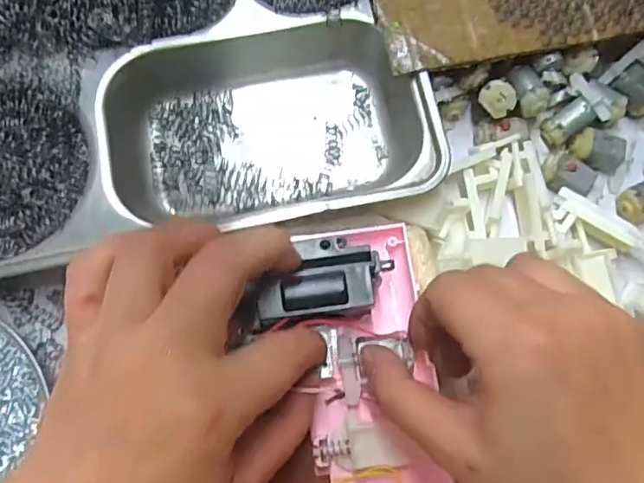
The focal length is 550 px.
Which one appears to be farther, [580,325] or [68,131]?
[68,131]

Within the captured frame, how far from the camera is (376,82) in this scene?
0.314 m

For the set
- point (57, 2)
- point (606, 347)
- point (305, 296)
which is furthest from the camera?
point (57, 2)

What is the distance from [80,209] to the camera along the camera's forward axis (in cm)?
26.9

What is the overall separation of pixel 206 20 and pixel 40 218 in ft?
0.437

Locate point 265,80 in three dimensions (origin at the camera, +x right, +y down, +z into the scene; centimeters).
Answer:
(-3.3, -9.4, 32.4)

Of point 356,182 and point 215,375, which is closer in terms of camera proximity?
point 215,375

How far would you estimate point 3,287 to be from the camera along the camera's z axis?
301 mm

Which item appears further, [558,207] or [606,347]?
[558,207]

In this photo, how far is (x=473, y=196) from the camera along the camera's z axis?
298mm

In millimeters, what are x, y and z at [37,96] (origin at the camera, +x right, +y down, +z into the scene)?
(-145, -74, 282)

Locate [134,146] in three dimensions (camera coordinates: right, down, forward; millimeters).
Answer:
(-100, -50, 294)

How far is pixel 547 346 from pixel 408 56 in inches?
6.64

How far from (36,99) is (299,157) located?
13.8cm

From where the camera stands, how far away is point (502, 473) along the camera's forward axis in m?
0.187

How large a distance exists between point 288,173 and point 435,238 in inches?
3.48

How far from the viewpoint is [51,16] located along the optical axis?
0.912 feet

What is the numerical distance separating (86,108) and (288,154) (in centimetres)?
10.8

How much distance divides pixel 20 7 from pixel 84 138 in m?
0.071

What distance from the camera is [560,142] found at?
1.022ft

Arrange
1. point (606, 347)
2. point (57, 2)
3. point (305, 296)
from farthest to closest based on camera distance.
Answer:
point (57, 2) → point (305, 296) → point (606, 347)

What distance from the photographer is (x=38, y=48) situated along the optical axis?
281mm

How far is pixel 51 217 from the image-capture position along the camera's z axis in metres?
0.267
